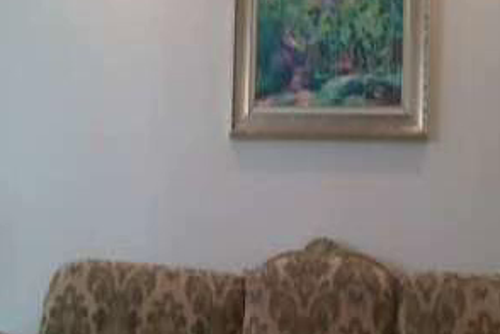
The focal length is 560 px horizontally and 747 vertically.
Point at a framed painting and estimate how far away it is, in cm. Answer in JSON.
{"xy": [334, 0], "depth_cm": 227.4}
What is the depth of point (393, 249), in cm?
220.5
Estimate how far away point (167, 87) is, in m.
2.347
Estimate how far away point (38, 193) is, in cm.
237.4
